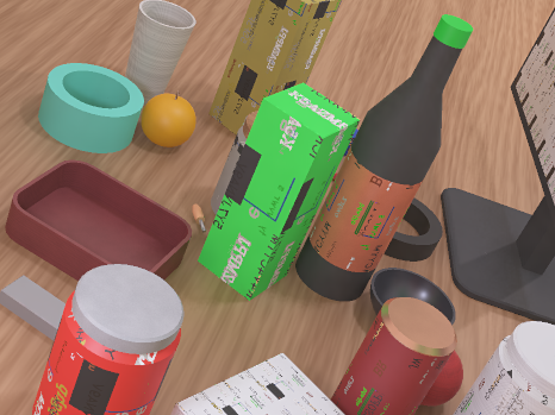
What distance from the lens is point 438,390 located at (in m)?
0.860

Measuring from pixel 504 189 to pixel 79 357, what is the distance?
804 mm

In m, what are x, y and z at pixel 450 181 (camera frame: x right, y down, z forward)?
(0.228, -0.035, 1.272)

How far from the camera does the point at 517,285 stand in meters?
1.100

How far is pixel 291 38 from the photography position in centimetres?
108.2

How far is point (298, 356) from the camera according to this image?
88.5 centimetres

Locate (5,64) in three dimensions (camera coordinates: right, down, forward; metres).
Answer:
(-0.320, -0.168, 1.110)

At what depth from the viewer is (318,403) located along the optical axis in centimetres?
78.4

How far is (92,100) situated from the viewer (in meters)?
1.093

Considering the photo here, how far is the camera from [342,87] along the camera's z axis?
139.0 centimetres

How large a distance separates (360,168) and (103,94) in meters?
0.348

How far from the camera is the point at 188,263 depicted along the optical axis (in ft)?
3.069

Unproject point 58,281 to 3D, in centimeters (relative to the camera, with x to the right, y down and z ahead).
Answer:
(-19.5, 6.6, 84.8)

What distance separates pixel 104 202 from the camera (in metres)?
0.957
